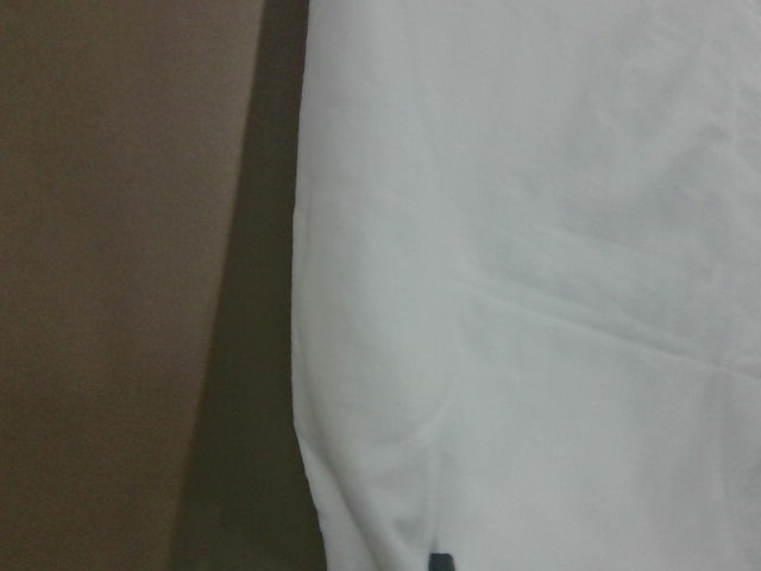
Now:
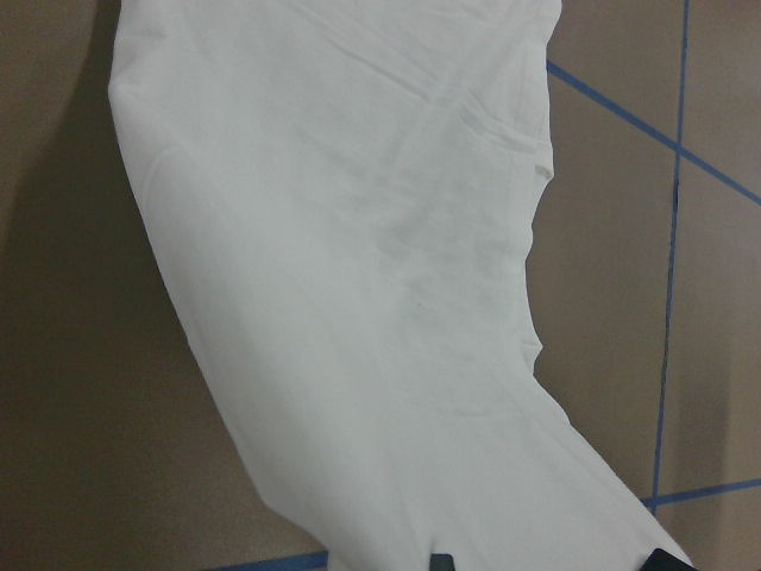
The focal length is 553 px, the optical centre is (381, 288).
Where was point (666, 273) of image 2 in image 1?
out of view
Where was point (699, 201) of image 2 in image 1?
out of view
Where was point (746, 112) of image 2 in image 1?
out of view
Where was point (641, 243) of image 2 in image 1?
out of view
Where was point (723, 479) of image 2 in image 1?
out of view
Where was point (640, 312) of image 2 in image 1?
out of view
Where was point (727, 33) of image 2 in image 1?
out of view
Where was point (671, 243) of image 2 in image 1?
out of view
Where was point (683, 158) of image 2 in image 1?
out of view
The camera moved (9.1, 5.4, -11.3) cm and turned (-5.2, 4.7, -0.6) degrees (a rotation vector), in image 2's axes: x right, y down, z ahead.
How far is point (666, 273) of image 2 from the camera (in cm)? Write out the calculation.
Match in image 1: out of view, so can't triangulate
Estimated depth ≈ 60.2 cm
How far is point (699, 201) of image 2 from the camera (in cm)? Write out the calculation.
Match in image 1: out of view, so can't triangulate
Estimated depth ≈ 64.8 cm
